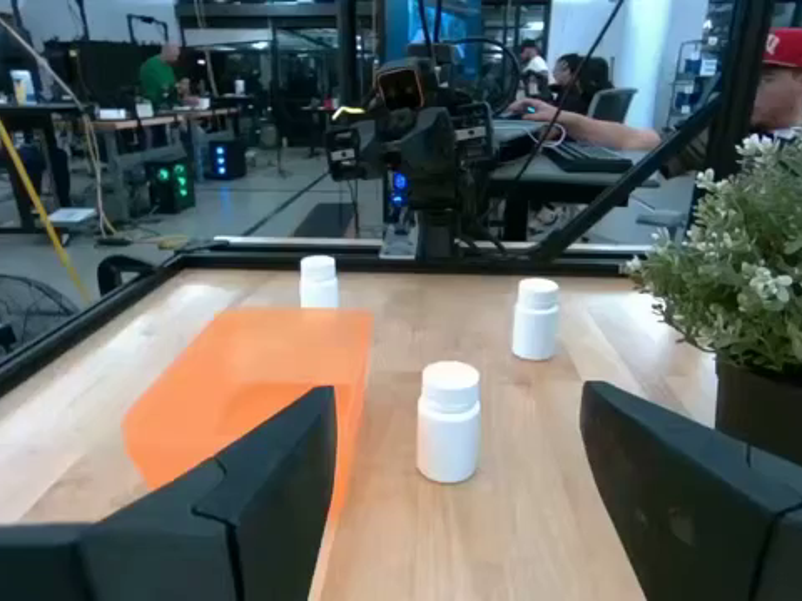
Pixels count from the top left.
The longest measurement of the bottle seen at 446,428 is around 7.8 centimetres.
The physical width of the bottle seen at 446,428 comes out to 3.8 centimetres.
